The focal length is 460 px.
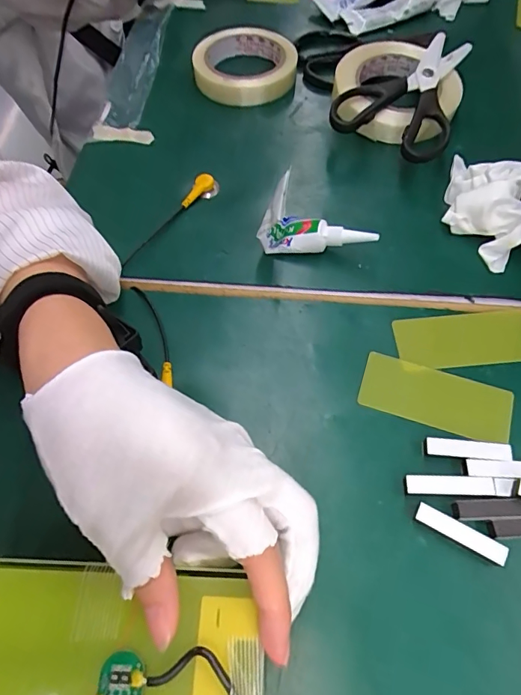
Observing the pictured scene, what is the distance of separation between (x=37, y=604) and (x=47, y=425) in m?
0.08

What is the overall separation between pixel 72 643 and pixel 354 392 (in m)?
0.21

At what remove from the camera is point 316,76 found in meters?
0.51

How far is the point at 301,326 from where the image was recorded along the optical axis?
0.34m

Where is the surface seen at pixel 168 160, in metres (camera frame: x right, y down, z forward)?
(-0.086, -0.176, 0.435)

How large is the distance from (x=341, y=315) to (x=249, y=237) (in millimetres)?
105

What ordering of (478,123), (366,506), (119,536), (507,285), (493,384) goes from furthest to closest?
(478,123) > (507,285) > (493,384) > (366,506) > (119,536)

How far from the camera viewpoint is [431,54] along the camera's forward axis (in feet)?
1.62

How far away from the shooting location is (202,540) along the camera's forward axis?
0.723ft

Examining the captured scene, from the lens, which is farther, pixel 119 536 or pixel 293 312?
pixel 293 312

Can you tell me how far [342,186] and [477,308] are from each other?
170mm

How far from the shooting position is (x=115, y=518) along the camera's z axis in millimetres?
179

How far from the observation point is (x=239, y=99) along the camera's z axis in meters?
0.49

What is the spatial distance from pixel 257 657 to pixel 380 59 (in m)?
0.54

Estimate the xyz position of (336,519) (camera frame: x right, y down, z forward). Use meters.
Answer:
(0.046, 0.105, 0.282)

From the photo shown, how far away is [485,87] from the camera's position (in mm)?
517

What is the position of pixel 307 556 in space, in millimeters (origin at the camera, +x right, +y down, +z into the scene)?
(20, 91, 201)

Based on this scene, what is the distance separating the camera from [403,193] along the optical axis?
0.42 m

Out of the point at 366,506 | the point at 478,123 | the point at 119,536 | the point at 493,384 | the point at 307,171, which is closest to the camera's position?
the point at 119,536

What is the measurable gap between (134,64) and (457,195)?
0.38 meters

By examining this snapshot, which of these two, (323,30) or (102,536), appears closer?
(102,536)

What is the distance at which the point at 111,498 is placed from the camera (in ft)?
0.58

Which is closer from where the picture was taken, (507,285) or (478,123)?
(507,285)
